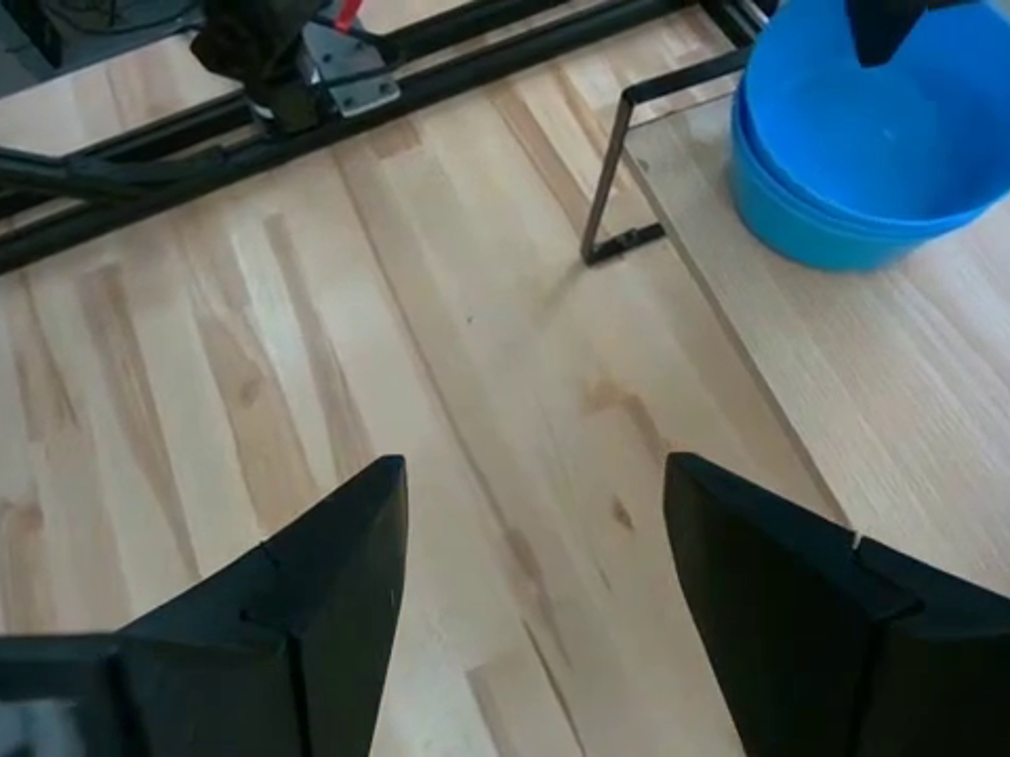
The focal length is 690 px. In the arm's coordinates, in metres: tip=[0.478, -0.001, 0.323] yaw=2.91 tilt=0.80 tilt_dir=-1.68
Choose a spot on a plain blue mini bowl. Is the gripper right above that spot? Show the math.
Plain blue mini bowl: at (903, 139)
Spot straight below the gripper: (570, 637)
Offset right in the image ≈ 0.161 m
Offset up in the image ≈ 0.199 m
Image right, in the arm's axes = (cos(yaw), sin(yaw)) = (cos(2.91), sin(2.91)) = (-0.973, 0.230)
Image up, in the arm's axes = (-sin(yaw), cos(yaw)) = (-0.230, -0.973)
Move = offset right × image right + offset up × image up = 0.161 × (-0.973, 0.230) + 0.199 × (-0.230, -0.973) = (-0.202, -0.157) m
Target = tip + move = (0.478, -0.001) + (-0.202, -0.157) = (0.276, -0.158) m
Length of the move = √((-0.202)² + (-0.157)²) = 0.256 m
Lined up (within 0.02 m)? 0.256 ≥ 0.02, so no
